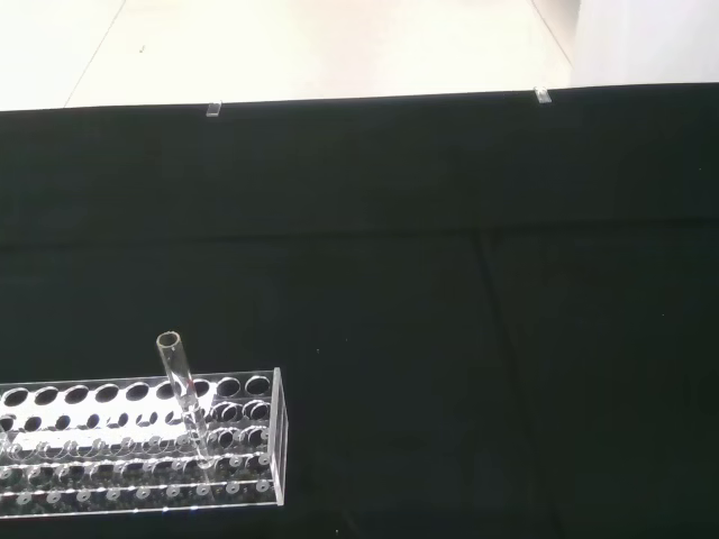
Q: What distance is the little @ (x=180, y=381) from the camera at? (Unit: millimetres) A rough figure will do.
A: The little @ (x=180, y=381) sits about 498 mm away.
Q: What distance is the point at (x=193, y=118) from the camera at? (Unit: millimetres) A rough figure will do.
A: The point at (x=193, y=118) sits about 1027 mm away.
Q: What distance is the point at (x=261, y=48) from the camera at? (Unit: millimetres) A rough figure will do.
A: The point at (x=261, y=48) sits about 2366 mm away.
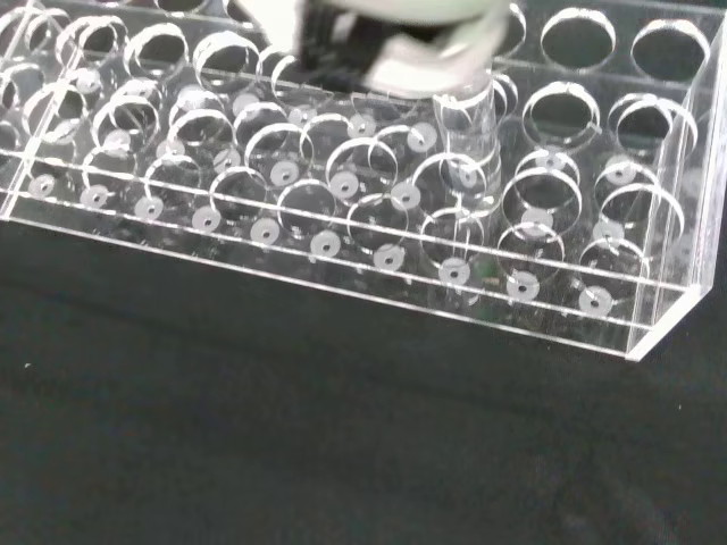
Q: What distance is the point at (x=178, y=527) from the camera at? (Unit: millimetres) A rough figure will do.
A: The point at (x=178, y=527) sits about 225 mm away.
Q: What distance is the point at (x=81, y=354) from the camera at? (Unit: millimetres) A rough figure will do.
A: The point at (x=81, y=354) sits about 251 mm away.
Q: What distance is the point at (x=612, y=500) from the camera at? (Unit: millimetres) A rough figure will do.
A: The point at (x=612, y=500) sits about 213 mm away.
